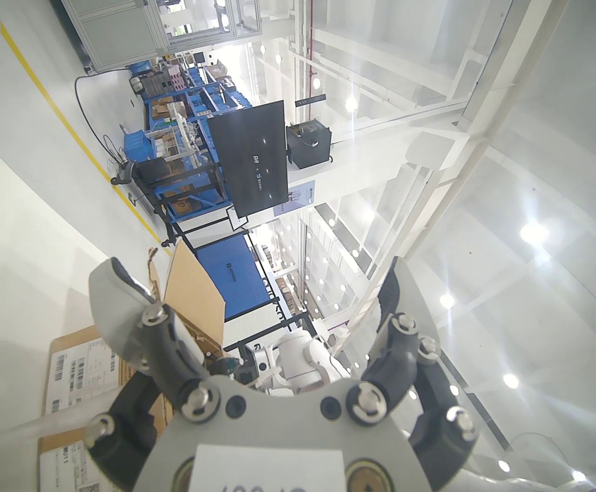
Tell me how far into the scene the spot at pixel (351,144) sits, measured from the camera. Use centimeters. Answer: ~391.4 centimeters
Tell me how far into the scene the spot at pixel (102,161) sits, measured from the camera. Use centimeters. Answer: ~191.7 centimeters
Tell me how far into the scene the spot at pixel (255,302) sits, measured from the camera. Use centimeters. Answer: ~337.4 centimeters
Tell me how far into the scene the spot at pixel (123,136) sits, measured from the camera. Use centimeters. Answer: ~262.7 centimeters
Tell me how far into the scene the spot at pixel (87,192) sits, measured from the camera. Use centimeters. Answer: ~156.9 centimeters
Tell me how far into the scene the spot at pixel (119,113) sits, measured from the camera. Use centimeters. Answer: ~278.0 centimeters
